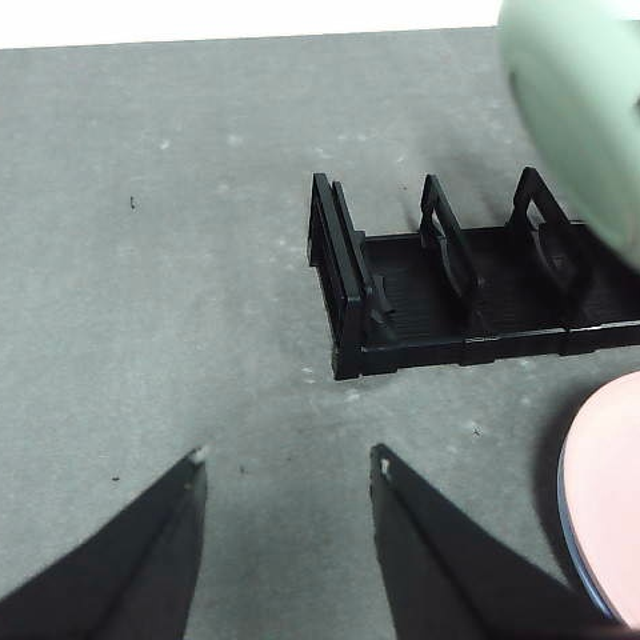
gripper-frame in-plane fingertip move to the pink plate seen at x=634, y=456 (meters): 0.20 to the right, 0.13 down
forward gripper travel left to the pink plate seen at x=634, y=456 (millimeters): 204
